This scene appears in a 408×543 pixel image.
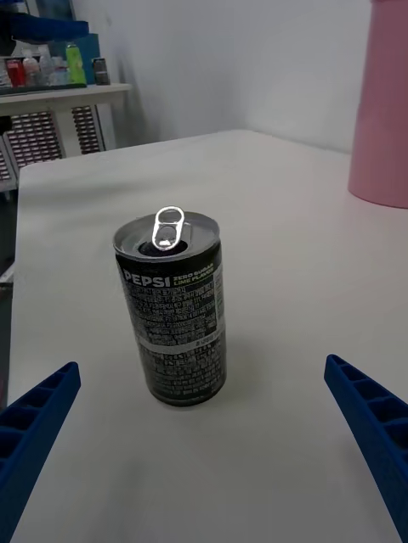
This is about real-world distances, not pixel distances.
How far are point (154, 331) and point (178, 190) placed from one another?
405mm

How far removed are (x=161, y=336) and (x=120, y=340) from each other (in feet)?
0.307

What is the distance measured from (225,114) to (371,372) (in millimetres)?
976

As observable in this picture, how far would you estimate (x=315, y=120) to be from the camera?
2.327 ft

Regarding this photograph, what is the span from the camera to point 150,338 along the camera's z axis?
0.560ft

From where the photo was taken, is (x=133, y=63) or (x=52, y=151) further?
(x=52, y=151)

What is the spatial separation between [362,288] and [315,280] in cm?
3.9

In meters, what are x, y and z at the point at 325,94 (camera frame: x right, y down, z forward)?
(0.251, -0.361, 0.663)

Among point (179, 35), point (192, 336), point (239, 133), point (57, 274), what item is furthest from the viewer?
point (179, 35)

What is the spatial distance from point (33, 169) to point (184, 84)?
71.8cm

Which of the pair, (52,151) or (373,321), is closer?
(373,321)

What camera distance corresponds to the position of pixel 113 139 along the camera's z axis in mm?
2395

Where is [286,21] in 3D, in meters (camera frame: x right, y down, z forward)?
(0.180, -0.534, 0.696)

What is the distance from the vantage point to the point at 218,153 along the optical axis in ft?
2.414

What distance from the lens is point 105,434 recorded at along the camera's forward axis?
0.185m

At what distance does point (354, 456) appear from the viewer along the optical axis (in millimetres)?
165

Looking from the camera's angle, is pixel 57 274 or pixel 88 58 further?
pixel 88 58

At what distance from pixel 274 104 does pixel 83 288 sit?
2.349 ft

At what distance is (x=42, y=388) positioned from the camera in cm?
12.1

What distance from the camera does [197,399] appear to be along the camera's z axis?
0.636 ft

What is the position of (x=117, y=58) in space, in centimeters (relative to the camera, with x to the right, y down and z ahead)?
(-45.8, -119.8, 182.8)

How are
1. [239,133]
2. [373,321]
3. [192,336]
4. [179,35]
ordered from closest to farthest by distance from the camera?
[192,336] < [373,321] < [239,133] < [179,35]

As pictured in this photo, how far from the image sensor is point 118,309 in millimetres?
282
